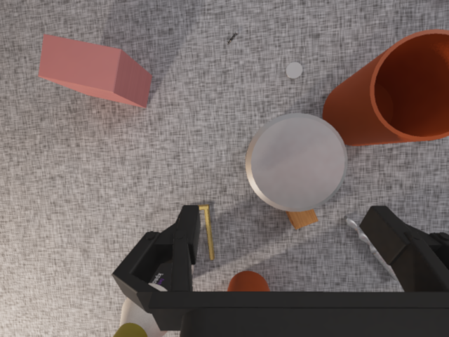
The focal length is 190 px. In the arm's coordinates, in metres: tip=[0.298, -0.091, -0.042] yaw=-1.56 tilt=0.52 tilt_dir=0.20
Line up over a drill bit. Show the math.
Drill bit: at (372, 249)
Spot straight below the gripper: (276, 207)
Offset right in the image ≈ 0.134 m
Offset up in the image ≈ -0.078 m
Image right, in the arm's axes = (cos(yaw), sin(yaw)) = (cos(-1.56), sin(-1.56)) = (0.011, -1.000)
Image up, in the arm's axes = (-sin(yaw), cos(yaw)) = (1.000, 0.011)
Move = offset right * image right + offset up * image up = 0.134 * (0.011, -1.000) + (-0.078) * (1.000, 0.011) = (-0.077, -0.135) m
Goal = tip + move = (0.298, -0.091) + (-0.077, -0.135) = (0.221, -0.226) m
Distance to move = sqrt((-0.077)^2 + (-0.135)^2) = 0.155 m
Lined up before moving (within 0.02 m)? 0.155 >= 0.02, so no
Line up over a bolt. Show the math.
Bolt: at (233, 36)
Spot straight below the gripper: (276, 207)
Offset right in the image ≈ -0.040 m
Offset up in the image ≈ 0.187 m
Image right, in the arm's axes = (cos(yaw), sin(yaw)) = (cos(-1.56), sin(-1.56)) = (0.011, -1.000)
Image up, in the arm's axes = (-sin(yaw), cos(yaw)) = (1.000, 0.011)
Move = offset right * image right + offset up * image up = -0.040 * (0.011, -1.000) + 0.187 * (1.000, 0.011) = (0.187, 0.042) m
Goal = tip + move = (0.298, -0.091) + (0.187, 0.042) = (0.485, -0.049) m
Distance to move = sqrt(0.187^2 + 0.042^2) = 0.192 m
Lined up before moving (within 0.02 m)? 0.192 >= 0.02, so no
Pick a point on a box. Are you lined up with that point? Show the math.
Box: at (95, 70)
Spot straight below the gripper: (276, 207)
Offset right in the image ≈ -0.179 m
Offset up in the image ≈ 0.126 m
Image right, in the arm's axes = (cos(yaw), sin(yaw)) = (cos(-1.56), sin(-1.56)) = (0.011, -1.000)
Image up, in the arm's axes = (-sin(yaw), cos(yaw)) = (1.000, 0.011)
Move = offset right * image right + offset up * image up = -0.179 * (0.011, -1.000) + 0.126 * (1.000, 0.011) = (0.124, 0.180) m
Goal = tip + move = (0.298, -0.091) + (0.124, 0.180) = (0.422, 0.089) m
Distance to move = sqrt(0.124^2 + 0.180^2) = 0.219 m
Lined up (within 0.02 m)? 0.219 >= 0.02, so no
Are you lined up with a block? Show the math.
Block: at (302, 218)
Spot straight below the gripper: (276, 207)
Offset right in the image ≈ 0.043 m
Offset up in the image ≈ -0.035 m
Image right, in the arm's axes = (cos(yaw), sin(yaw)) = (cos(-1.56), sin(-1.56)) = (0.011, -1.000)
Image up, in the arm's axes = (-sin(yaw), cos(yaw)) = (1.000, 0.011)
Move = offset right * image right + offset up * image up = 0.043 * (0.011, -1.000) + (-0.035) * (1.000, 0.011) = (-0.035, -0.043) m
Goal = tip + move = (0.298, -0.091) + (-0.035, -0.043) = (0.263, -0.134) m
Distance to move = sqrt((-0.035)^2 + (-0.043)^2) = 0.055 m
Lined up (within 0.02 m)? 0.055 >= 0.02, so no
